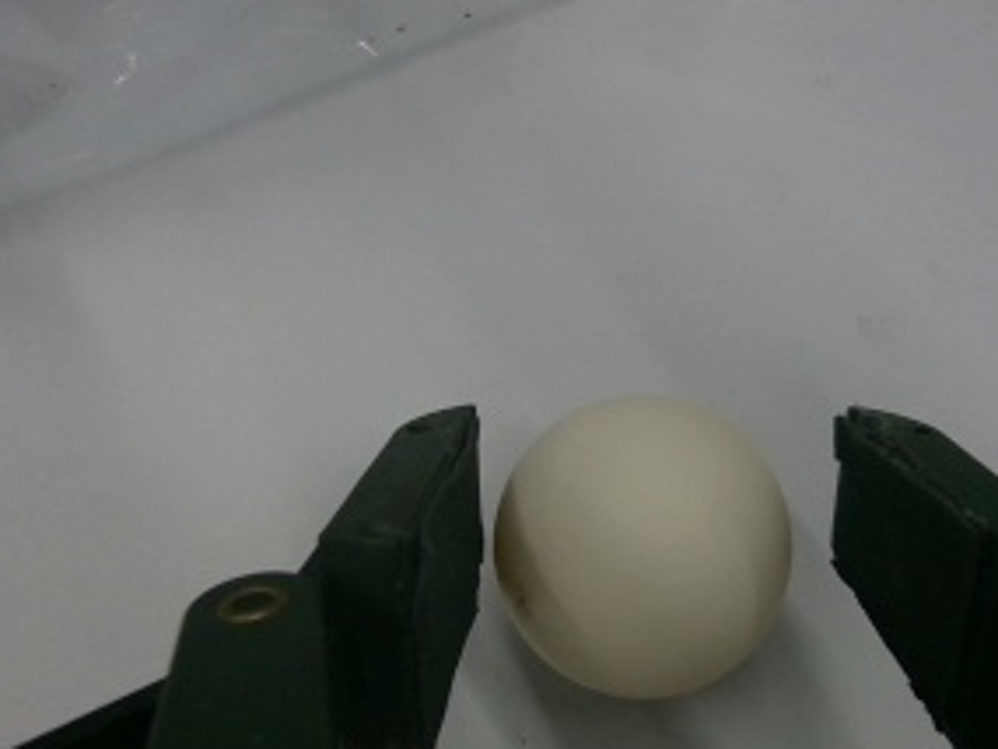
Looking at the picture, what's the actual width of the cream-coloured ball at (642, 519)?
I'd put it at 3.3 cm.
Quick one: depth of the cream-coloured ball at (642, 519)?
I'd say 8.2 cm.
